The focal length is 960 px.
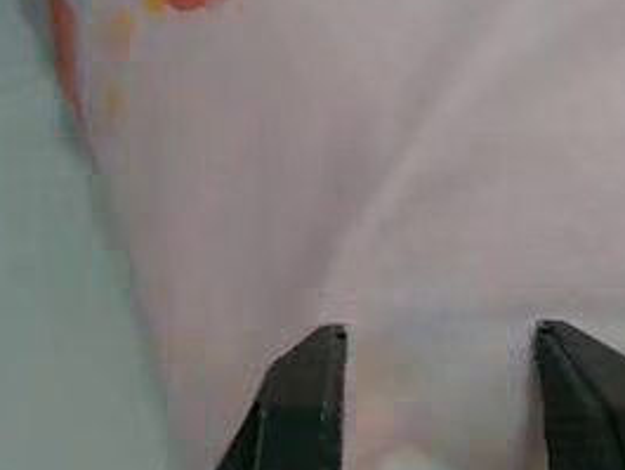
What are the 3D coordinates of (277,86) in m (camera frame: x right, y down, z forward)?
(-0.005, -0.021, 0.137)

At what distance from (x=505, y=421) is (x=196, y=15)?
8.4cm

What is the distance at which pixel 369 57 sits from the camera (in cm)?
12.5

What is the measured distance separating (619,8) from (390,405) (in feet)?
0.180

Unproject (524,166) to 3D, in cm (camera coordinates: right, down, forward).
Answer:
(2.5, -0.8, 11.3)

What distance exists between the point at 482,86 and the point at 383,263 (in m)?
0.025

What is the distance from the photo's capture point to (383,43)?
12.4cm

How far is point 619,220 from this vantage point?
4.27 inches

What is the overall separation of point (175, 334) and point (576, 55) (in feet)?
0.244

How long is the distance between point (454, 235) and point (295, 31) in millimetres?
40

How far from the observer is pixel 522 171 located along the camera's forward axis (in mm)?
113

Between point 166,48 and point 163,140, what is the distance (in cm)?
1.6

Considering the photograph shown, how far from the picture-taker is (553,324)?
4.30 inches

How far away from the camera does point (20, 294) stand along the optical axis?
0.344 meters

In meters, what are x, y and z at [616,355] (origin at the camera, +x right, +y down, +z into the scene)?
(0.033, 0.013, 0.101)

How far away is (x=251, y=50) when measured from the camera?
14.3 centimetres

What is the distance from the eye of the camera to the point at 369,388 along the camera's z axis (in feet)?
0.384

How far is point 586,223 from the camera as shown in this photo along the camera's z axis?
4.33 inches
